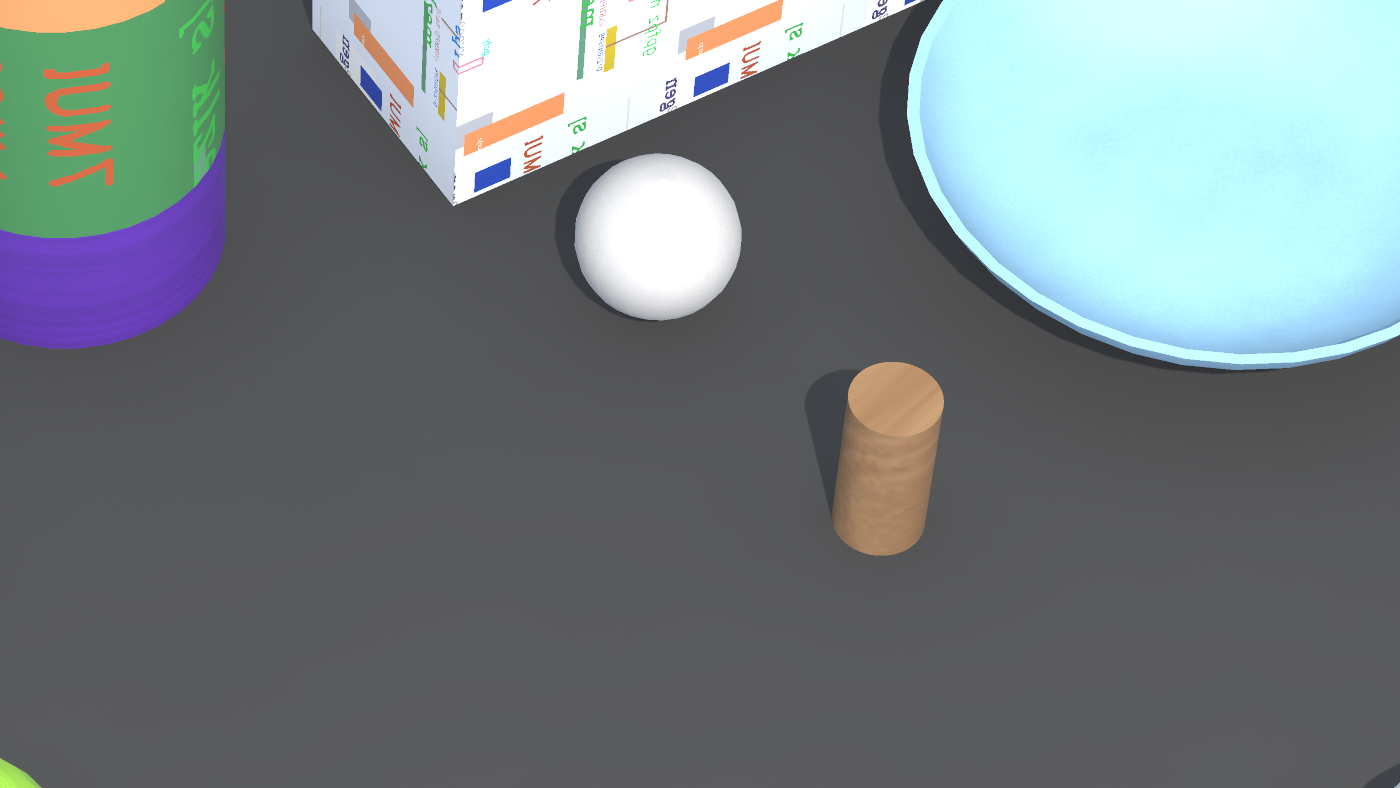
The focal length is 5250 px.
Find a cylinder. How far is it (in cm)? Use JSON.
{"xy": [887, 458], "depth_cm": 119.2}
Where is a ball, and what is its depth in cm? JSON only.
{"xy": [658, 236], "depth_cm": 123.2}
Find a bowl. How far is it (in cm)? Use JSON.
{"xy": [1175, 168], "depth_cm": 129.8}
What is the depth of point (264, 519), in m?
1.22
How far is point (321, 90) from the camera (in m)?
1.30
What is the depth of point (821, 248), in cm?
127.9
